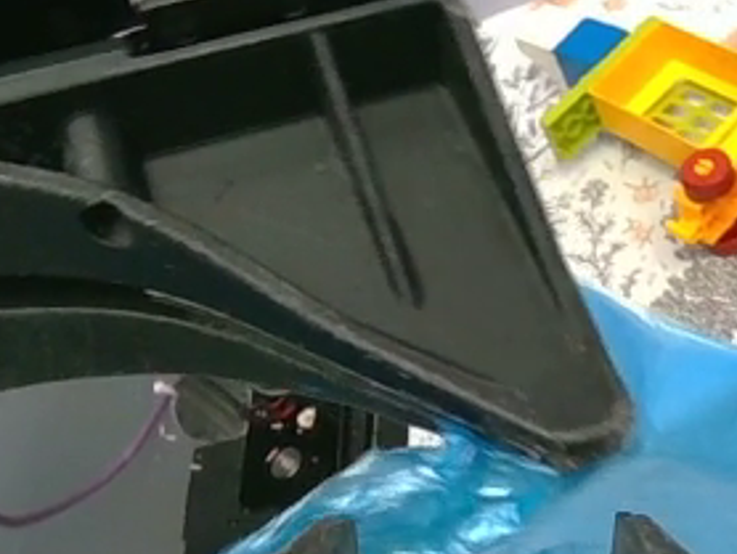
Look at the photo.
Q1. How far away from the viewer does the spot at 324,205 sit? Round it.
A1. 0.17 meters from the camera.

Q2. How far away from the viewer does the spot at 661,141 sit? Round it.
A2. 0.58 meters from the camera.

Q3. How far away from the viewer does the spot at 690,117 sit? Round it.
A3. 0.61 meters from the camera.

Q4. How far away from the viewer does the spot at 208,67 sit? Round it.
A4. 0.17 meters from the camera.

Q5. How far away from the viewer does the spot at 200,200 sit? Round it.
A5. 0.17 meters from the camera.

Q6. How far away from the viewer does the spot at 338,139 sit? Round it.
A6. 0.17 meters from the camera.

